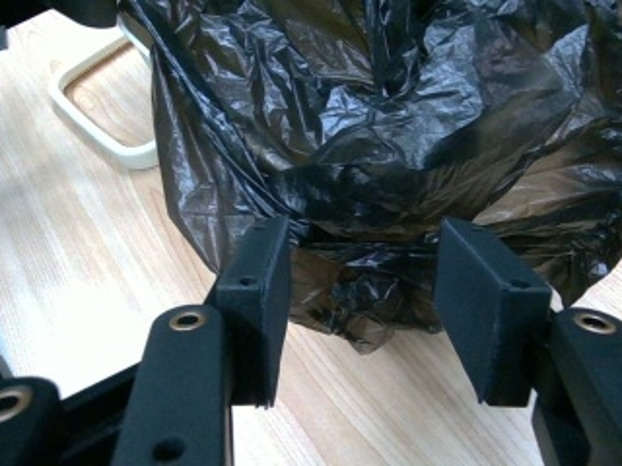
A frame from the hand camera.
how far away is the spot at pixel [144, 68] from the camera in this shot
Depth: 39.2 cm.

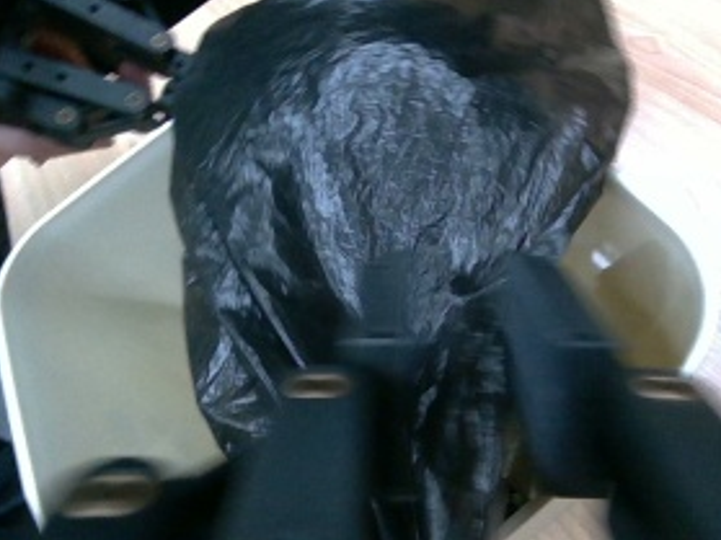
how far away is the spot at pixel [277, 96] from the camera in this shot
Depth: 14.3 cm.

